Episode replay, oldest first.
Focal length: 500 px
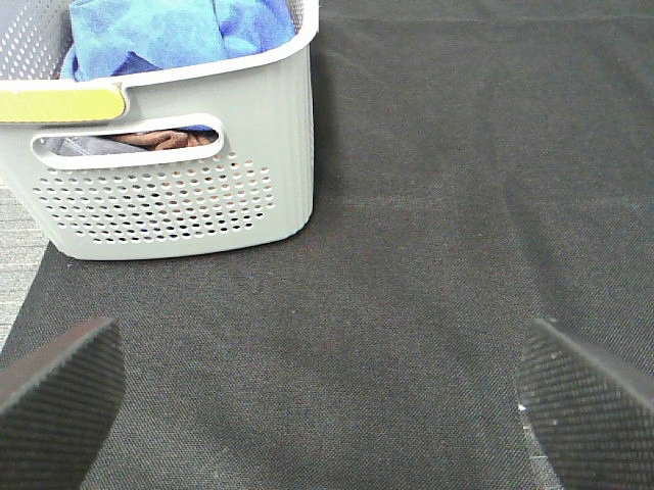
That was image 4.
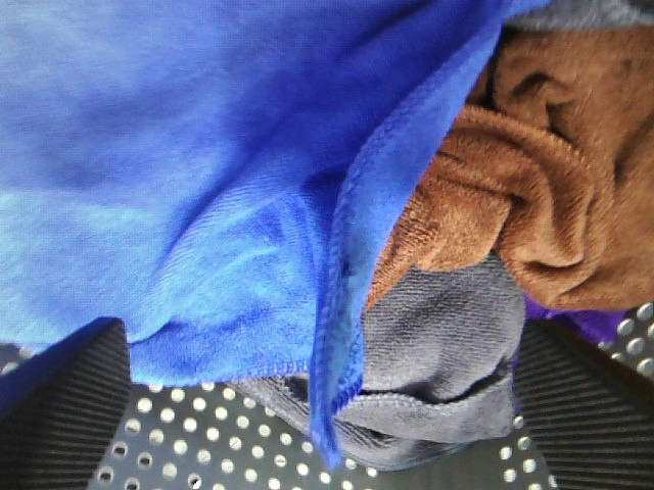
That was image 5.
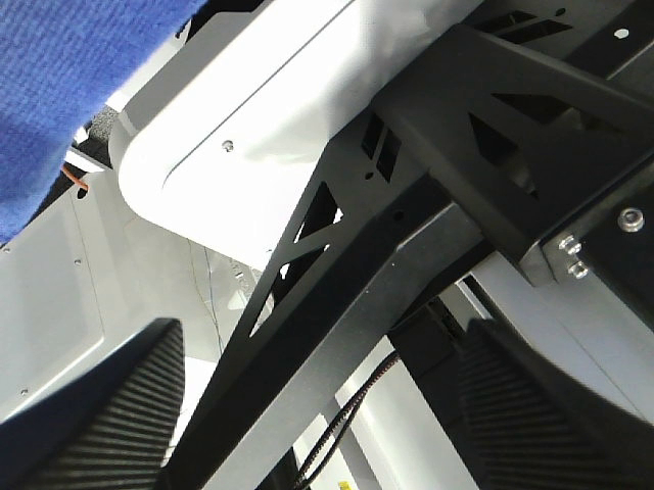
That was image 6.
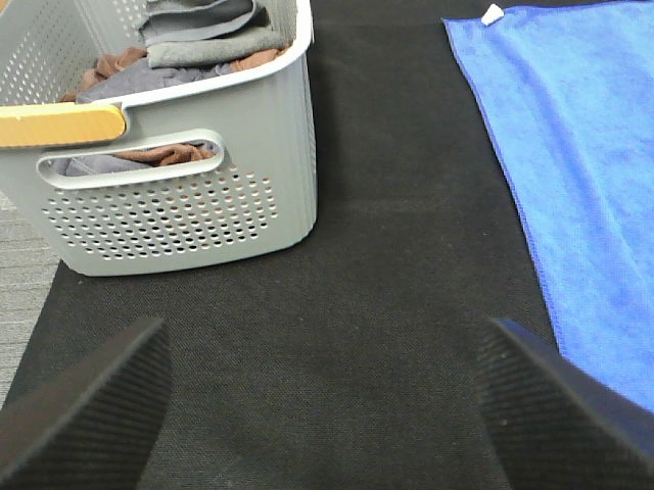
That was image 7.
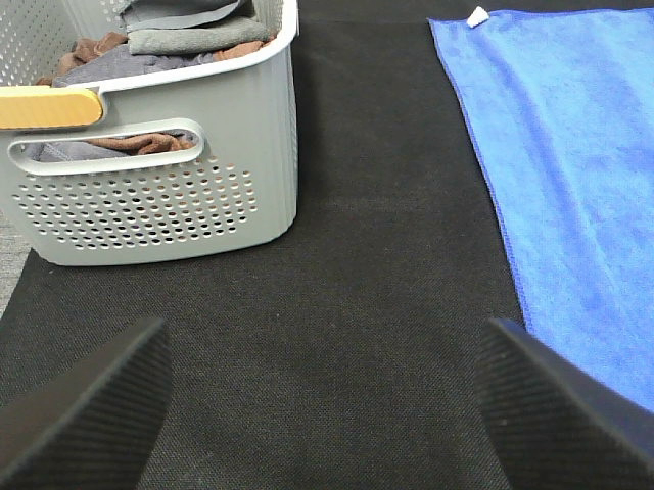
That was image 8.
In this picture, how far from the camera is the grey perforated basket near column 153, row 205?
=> 38cm
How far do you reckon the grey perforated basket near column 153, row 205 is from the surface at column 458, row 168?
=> 29cm
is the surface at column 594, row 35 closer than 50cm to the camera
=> no
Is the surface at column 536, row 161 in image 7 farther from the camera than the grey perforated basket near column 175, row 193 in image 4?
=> yes
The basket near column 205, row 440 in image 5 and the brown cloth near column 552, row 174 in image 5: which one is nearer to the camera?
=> the brown cloth
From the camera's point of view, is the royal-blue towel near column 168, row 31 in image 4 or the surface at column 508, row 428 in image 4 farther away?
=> the royal-blue towel near column 168, row 31 in image 4
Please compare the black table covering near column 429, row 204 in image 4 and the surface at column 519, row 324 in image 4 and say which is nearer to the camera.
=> the surface at column 519, row 324 in image 4
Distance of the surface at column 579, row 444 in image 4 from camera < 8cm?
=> no
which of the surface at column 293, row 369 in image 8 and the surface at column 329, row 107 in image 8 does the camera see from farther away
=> the surface at column 329, row 107 in image 8
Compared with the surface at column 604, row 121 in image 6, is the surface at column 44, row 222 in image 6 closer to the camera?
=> no
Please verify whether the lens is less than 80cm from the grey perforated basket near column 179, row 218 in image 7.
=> yes
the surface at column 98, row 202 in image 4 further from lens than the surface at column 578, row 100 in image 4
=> no
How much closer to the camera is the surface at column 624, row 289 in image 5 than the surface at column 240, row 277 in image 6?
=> 88cm
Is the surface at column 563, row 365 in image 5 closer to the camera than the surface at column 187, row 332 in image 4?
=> yes
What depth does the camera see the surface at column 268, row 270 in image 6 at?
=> 36cm
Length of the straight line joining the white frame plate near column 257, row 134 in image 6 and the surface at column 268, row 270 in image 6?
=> 11cm
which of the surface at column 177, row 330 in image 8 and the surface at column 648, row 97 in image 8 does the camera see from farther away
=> the surface at column 648, row 97 in image 8
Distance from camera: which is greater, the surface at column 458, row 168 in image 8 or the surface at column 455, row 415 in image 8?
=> the surface at column 458, row 168 in image 8
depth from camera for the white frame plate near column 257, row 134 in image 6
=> 40cm
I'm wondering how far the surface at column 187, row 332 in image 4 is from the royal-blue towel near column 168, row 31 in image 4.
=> 31cm
